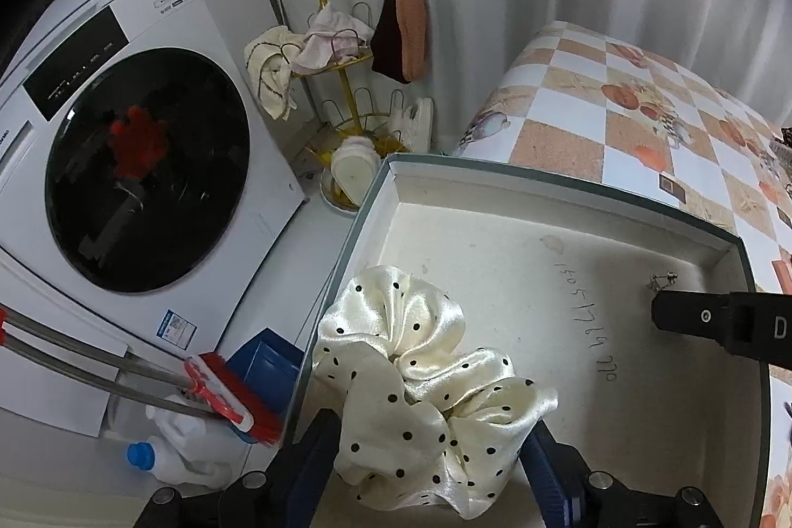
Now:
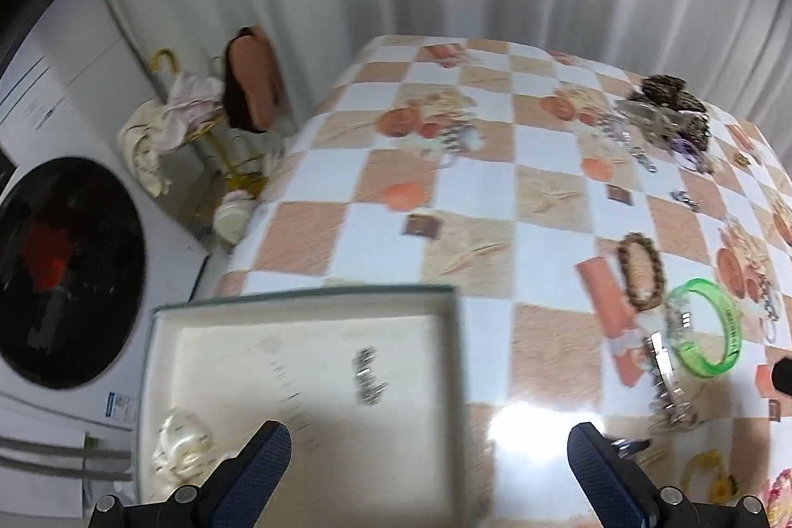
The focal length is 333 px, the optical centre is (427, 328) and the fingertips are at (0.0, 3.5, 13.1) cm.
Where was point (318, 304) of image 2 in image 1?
[614, 215]
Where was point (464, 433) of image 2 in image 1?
[743, 376]
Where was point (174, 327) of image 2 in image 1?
[395, 195]
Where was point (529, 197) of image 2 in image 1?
[735, 197]
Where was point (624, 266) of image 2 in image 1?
out of view
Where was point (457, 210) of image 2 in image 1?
[692, 186]
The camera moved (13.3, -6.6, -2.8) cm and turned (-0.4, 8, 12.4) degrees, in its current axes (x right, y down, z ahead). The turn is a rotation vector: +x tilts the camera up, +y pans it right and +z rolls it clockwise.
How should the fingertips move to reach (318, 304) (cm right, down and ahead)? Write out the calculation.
Same point in image 1: (614, 215)
Lens distortion: too large to triangulate
Estimated depth ≈ 18.6 cm
Right of the camera ≈ -6.4 cm
Down from the camera ≈ -1.4 cm
From the fingertips = (right, down, depth) - fingertips = (-6.4, -1.4, 18.6) - (0.0, 3.5, 13.1) = (-6.4, -4.9, 5.5) cm
Between the fingers? no
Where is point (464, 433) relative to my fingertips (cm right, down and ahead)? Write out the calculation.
Same point in image 1: (743, 376)
Lens distortion: too large to triangulate
Estimated depth ≈ 16.8 cm
Right of the camera ≈ 1.9 cm
Down from the camera ≈ 5.5 cm
From the fingertips = (right, down, depth) - fingertips = (1.9, 5.5, 16.8) - (0.0, 3.5, 13.1) = (1.9, 2.0, 3.7) cm
Between the fingers? no
